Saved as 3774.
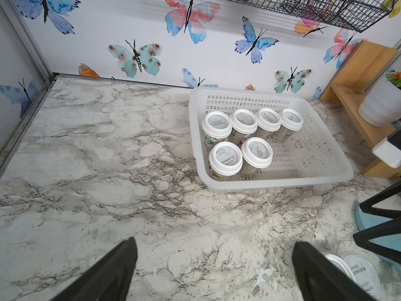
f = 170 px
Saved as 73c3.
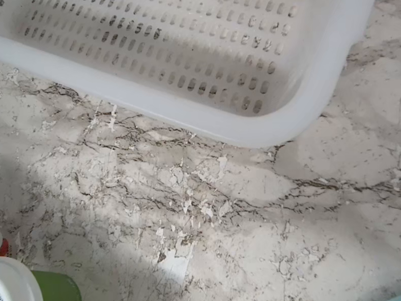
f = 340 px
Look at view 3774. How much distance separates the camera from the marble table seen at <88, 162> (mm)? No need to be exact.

About 384 millimetres.

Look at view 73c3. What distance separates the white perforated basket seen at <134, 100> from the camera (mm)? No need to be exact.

About 175 millimetres.

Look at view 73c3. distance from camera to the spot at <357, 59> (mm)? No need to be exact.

About 261 millimetres.

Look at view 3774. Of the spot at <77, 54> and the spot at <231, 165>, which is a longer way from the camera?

The spot at <77, 54>.

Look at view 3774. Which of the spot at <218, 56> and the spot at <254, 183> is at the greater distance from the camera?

The spot at <218, 56>.

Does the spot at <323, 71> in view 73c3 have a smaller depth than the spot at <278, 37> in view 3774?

Yes.

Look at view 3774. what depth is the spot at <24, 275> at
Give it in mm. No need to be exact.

About 268 millimetres.

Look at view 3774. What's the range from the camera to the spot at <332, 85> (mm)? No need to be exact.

About 643 millimetres.

